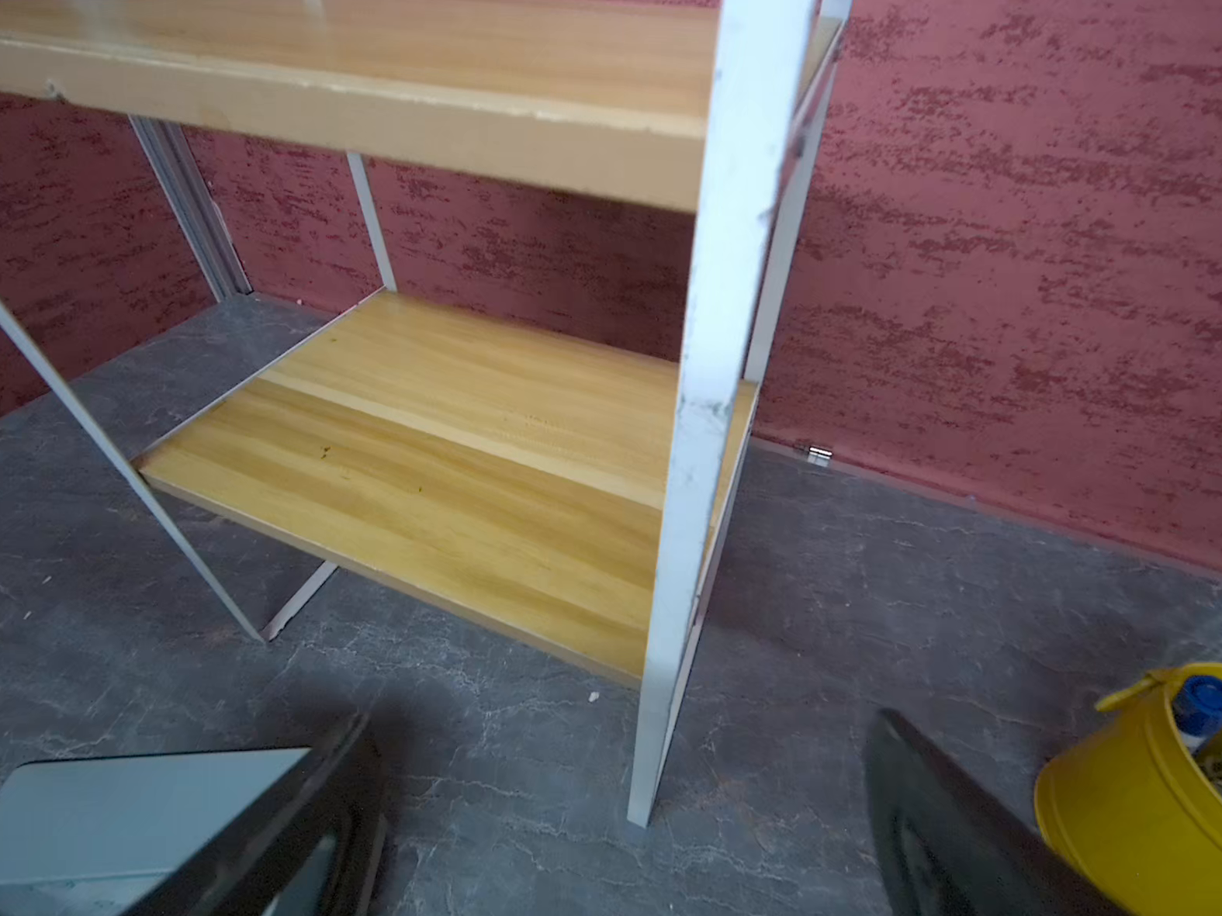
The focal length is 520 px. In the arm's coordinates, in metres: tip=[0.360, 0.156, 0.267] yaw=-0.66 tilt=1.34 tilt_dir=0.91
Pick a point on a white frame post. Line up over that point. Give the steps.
White frame post: at (766, 22)
Where the gripper would land: below the picture
Gap right in the picture ≈ 0.019 m
Gap up in the picture ≈ 0.048 m
Picture right, in the arm's axes = (cos(yaw), sin(yaw)) = (cos(-0.66), sin(-0.66)) = (0.790, -0.613)
Picture up, in the arm's axes = (-sin(yaw), cos(yaw)) = (0.613, 0.790)
Move = gap right × picture right + gap up × picture up = 0.019 × (0.790, -0.613) + 0.048 × (0.613, 0.790) = (0.044, 0.026) m
Goal = tip + move = (0.360, 0.156) + (0.044, 0.026) = (0.404, 0.182) m
Length of the move = √(0.044² + 0.026²) = 0.051 m
Already lined up (within 0.02 m)? 0.051 ≥ 0.02, so no
